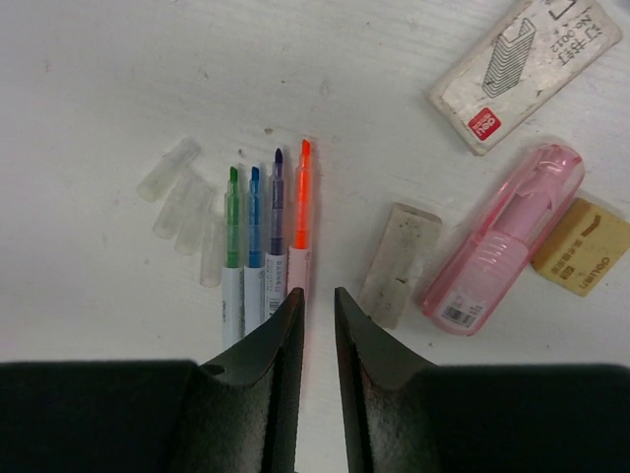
What's the depth of the spot at pixel <542, 63> in this frame? Tell me briefly.
That's 12.1 centimetres.

What's the depth of the spot at pixel <188, 67> in this frame? Tell me briefly.
The depth is 15.6 centimetres.

I'd like to know the distance between the spot at pixel <26, 157> and the spot at pixel <38, 156>. Tell me briefly.
Somewhere around 0.7 centimetres.

